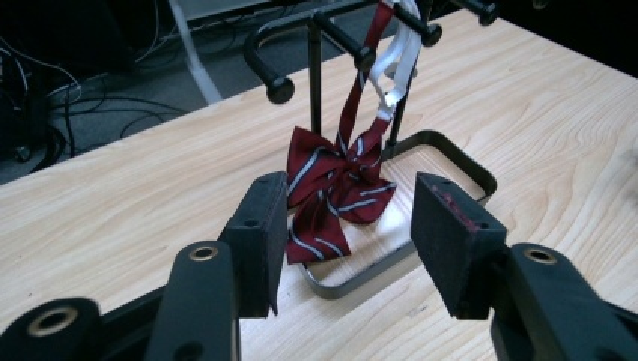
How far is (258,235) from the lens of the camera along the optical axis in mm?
74

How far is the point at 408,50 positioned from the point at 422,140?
160mm

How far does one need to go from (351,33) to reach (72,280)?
69.31 inches

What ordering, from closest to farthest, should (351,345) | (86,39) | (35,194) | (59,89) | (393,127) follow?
(351,345), (393,127), (35,194), (86,39), (59,89)

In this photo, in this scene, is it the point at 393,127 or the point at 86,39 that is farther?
the point at 86,39

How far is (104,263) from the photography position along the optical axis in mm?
296

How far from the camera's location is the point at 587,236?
0.985 ft

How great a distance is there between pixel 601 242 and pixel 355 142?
24.3 centimetres

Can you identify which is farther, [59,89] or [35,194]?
[59,89]

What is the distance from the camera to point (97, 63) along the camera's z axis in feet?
4.498

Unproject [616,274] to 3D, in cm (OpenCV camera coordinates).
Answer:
(25.4, 8.0, 27.8)

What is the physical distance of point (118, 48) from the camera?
1.272 meters

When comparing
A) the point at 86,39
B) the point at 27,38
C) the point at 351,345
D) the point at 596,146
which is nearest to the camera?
the point at 351,345

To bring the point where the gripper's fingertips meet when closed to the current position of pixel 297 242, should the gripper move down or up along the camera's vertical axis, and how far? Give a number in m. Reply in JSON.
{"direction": "down", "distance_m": 0.042}

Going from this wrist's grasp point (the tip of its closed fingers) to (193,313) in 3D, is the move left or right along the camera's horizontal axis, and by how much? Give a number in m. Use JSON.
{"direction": "left", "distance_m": 0.030}

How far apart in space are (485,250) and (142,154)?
0.397m

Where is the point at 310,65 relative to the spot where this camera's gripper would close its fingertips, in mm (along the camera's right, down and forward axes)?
(-15, -83, 100)

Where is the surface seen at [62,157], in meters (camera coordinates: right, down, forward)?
(-0.981, -0.091, 1.236)

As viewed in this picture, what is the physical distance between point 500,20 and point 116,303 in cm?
67.7

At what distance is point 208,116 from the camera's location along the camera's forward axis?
0.420 meters

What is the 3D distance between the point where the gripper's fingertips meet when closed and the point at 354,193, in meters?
0.207

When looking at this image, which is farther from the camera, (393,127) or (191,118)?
(191,118)

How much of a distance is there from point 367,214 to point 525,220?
0.155m

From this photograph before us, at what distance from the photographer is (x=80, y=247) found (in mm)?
308

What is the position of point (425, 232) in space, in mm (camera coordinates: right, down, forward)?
(31, 15, 95)

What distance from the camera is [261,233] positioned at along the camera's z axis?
0.074 m

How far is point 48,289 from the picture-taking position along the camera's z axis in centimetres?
28.3
